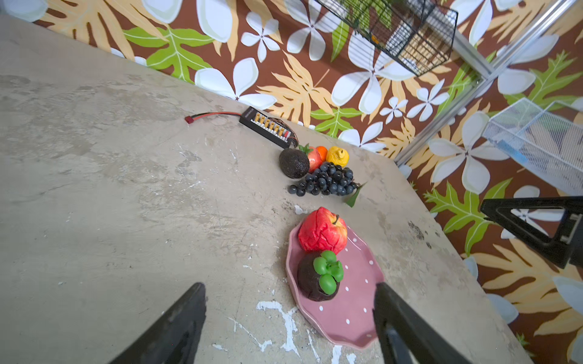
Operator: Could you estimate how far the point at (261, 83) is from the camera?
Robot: 58.7 cm
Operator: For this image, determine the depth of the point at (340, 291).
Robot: 32.4 cm
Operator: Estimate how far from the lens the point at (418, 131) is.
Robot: 82.9 cm
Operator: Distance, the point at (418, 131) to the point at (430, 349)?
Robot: 93.4 cm
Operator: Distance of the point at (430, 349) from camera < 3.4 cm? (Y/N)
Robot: N
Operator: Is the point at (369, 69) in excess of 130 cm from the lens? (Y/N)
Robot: N
